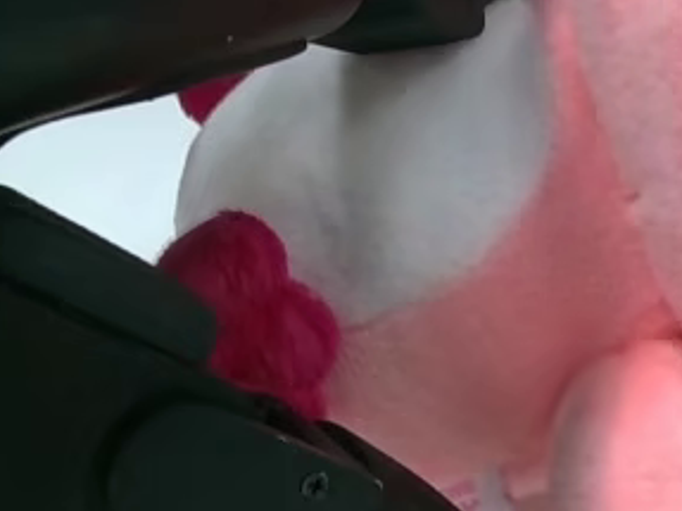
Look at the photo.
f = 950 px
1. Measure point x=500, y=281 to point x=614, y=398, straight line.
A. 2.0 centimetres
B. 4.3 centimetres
A.
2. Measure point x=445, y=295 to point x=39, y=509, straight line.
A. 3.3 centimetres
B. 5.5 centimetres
B.
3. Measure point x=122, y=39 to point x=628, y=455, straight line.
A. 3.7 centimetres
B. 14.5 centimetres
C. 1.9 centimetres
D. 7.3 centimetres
D.
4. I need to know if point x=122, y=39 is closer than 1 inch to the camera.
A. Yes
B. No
B.
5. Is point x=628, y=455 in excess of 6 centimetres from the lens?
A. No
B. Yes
B.
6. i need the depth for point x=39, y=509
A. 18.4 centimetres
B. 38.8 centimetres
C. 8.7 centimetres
C.
